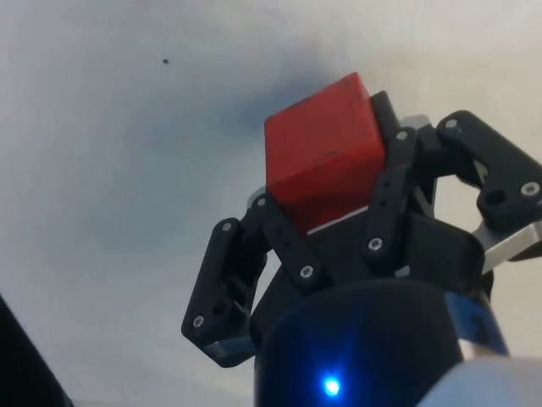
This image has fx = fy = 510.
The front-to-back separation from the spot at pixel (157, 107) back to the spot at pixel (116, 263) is 10.1 cm.
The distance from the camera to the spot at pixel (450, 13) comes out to 25.9 cm.
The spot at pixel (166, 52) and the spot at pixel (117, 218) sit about 13.6 cm from each other.
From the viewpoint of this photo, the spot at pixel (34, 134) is 31.3 cm away.
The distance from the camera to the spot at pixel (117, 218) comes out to 36.4 cm.
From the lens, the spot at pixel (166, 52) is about 27.5 cm away.
